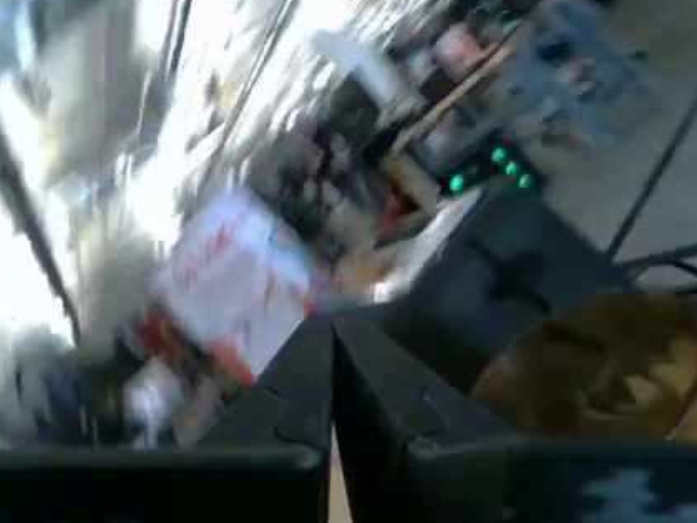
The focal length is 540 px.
(1) Measure how far the spot at (452, 205) and the spot at (108, 228) are from each other. Use feet.
Solution: About 13.1 ft apart.
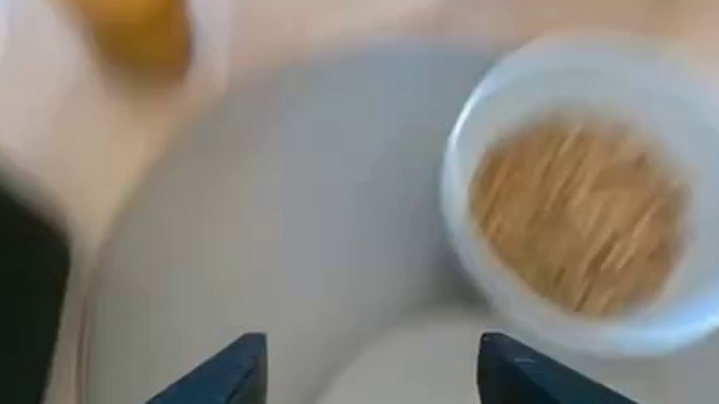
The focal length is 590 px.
(2) Measure how far the spot at (214, 200) and the spot at (480, 187) are from each other. Use feet.
Solution: About 0.5 ft apart.
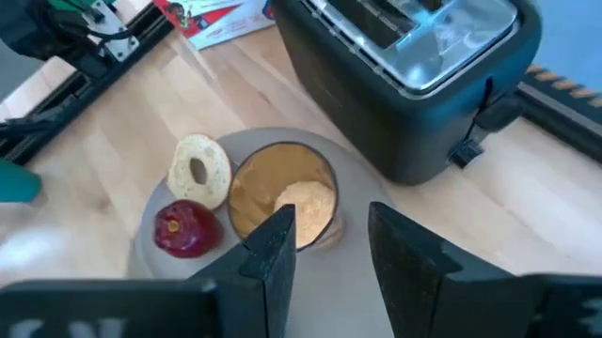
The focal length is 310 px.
(3) Measure how far the spot at (353, 130) and the spot at (308, 114) are from each other. Use feet.
Solution: About 0.4 ft apart.
